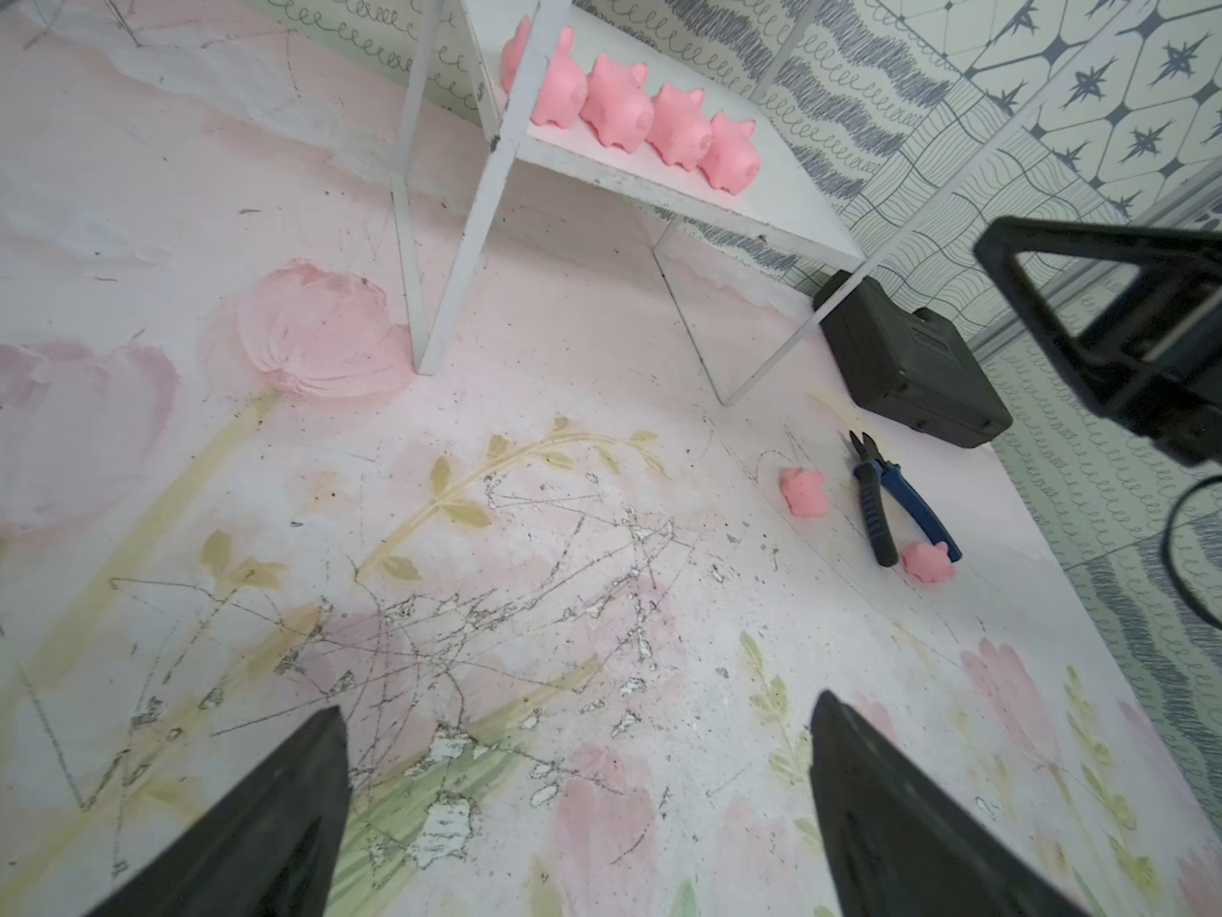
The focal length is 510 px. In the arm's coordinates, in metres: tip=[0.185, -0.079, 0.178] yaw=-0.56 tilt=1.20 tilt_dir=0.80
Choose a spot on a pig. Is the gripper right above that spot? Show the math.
Pig: at (620, 109)
Where the gripper would land: (388, 825)
Offset right in the picture ≈ 0.014 m
Offset up in the picture ≈ 0.255 m
Picture right, in the arm's axes = (cos(yaw), sin(yaw)) = (cos(-0.56), sin(-0.56)) = (0.847, -0.531)
Picture up, in the arm's axes = (-sin(yaw), cos(yaw)) = (0.531, 0.847)
Move = offset right × picture right + offset up × picture up = 0.014 × (0.847, -0.531) + 0.255 × (0.531, 0.847) = (0.147, 0.209) m
Goal = tip + move = (0.185, -0.079) + (0.147, 0.209) = (0.332, 0.130) m
Length of the move = √(0.147² + 0.209²) = 0.256 m
Lined up (within 0.02 m)? 0.256 ≥ 0.02, so no
